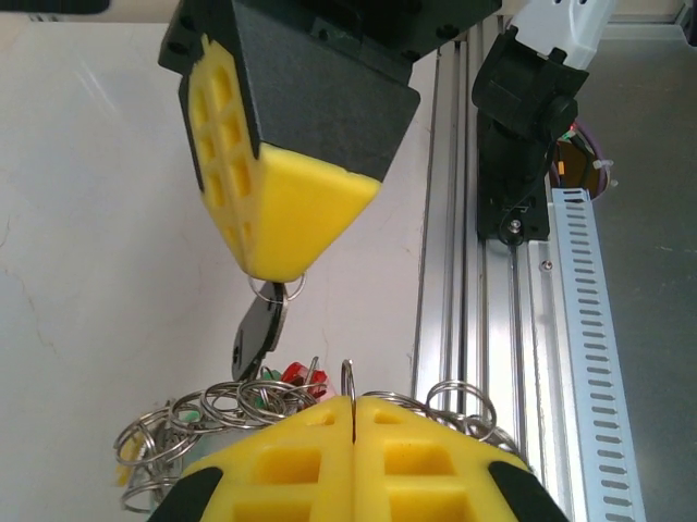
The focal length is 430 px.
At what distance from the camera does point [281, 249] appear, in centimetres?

11.4

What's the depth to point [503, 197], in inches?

17.6

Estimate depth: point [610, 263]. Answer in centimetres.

41.4

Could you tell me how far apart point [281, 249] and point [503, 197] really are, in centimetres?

38.4

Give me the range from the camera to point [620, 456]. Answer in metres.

0.328

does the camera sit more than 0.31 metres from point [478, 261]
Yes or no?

yes

